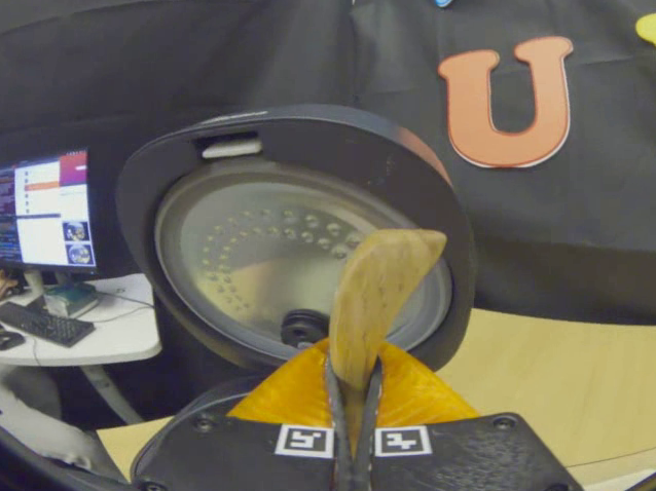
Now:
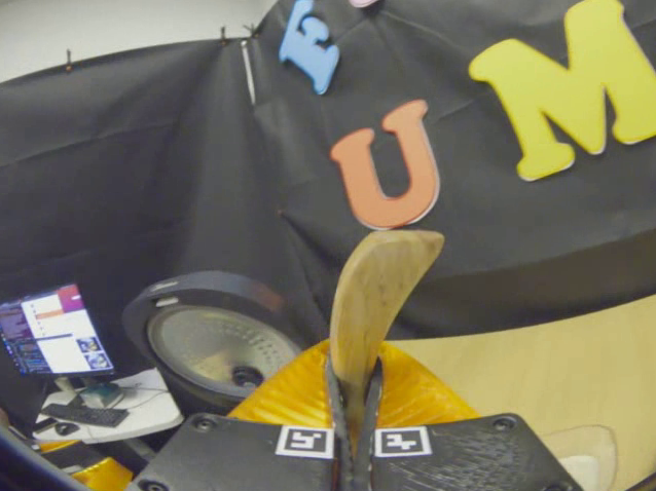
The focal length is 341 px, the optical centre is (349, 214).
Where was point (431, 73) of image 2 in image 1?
[587, 16]
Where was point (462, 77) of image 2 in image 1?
[624, 30]
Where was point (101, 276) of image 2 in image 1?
[119, 148]
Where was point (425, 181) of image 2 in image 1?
[551, 124]
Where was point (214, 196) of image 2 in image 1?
[282, 88]
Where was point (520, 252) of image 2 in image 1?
[634, 234]
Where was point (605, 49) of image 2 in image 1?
out of view
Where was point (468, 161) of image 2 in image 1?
[609, 116]
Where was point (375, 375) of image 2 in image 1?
on the gripper
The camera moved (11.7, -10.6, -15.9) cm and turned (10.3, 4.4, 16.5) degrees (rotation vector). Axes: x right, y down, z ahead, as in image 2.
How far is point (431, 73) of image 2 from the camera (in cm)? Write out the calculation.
In image 1: (587, 16)
Lens distortion: too large to triangulate
Estimated depth ≈ 70.2 cm
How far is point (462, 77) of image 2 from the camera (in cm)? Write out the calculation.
In image 1: (624, 30)
Lens distortion: too large to triangulate
Estimated depth ≈ 64.8 cm
